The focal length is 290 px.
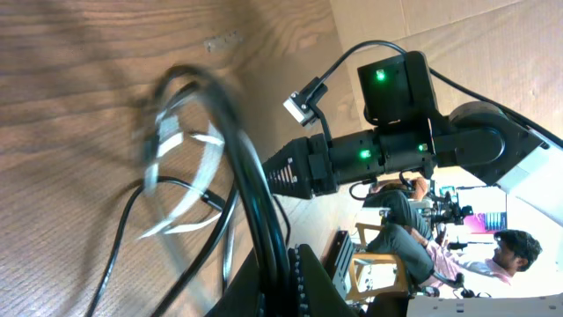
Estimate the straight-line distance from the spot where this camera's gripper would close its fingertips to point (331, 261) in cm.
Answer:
51.3

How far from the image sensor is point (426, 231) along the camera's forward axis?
1988 mm

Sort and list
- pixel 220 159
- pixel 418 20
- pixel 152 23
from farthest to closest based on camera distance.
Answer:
1. pixel 418 20
2. pixel 220 159
3. pixel 152 23

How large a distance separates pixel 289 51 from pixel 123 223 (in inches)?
16.39

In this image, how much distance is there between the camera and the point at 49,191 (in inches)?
7.82

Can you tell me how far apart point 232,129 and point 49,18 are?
23.3 centimetres

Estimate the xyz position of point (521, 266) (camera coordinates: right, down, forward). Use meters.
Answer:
(1.532, 0.692, 1.824)

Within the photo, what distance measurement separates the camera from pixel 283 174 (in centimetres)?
31.6

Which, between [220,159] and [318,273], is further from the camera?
[220,159]

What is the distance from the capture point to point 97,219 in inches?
8.76

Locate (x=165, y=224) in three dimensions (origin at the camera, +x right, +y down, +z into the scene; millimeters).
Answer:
(-113, 63, 274)

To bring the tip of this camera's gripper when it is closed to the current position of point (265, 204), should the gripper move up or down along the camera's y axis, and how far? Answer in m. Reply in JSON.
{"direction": "up", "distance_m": 0.023}

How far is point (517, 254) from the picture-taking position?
5.949 feet

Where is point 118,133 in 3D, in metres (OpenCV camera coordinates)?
(-0.142, -0.022, 0.244)

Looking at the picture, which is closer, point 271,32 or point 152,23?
point 152,23

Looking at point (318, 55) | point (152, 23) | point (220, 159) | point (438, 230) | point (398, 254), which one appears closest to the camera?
point (152, 23)

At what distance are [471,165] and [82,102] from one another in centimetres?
33.7

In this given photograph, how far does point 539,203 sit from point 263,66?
37.8cm

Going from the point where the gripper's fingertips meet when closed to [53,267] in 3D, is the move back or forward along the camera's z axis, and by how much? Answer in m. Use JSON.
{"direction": "forward", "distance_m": 0.100}

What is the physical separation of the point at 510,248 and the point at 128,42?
237.8 cm

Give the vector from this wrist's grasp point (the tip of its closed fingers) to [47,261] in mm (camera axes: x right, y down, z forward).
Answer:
(-160, 37, 98)

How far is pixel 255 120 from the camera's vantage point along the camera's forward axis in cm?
41.7

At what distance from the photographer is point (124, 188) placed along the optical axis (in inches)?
9.60

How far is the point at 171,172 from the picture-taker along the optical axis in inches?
11.27

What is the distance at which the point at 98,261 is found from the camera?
0.724ft

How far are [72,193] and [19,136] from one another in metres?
0.049

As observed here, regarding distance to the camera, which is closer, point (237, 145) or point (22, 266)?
point (237, 145)
